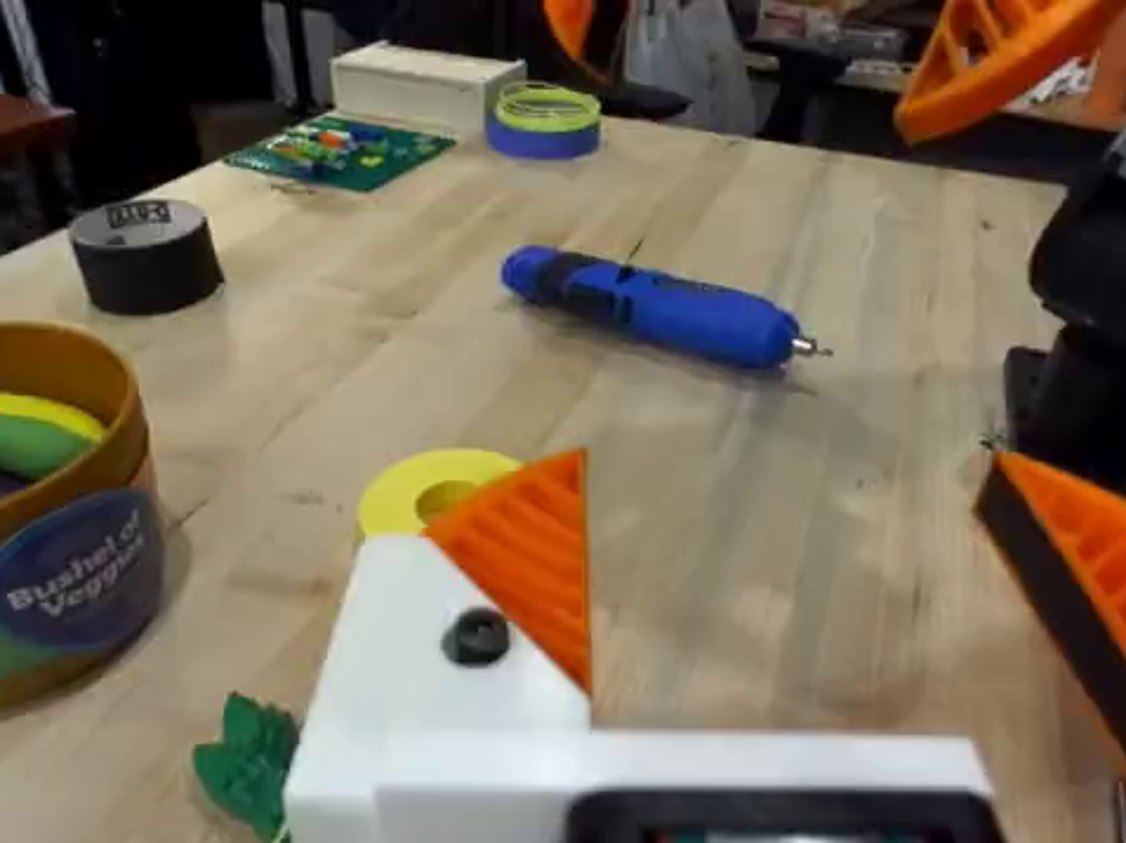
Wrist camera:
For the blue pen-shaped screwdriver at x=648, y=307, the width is 4.6 cm.
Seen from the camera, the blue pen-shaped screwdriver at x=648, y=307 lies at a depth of 54.3 cm.
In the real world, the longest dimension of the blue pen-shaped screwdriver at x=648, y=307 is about 22.9 cm.
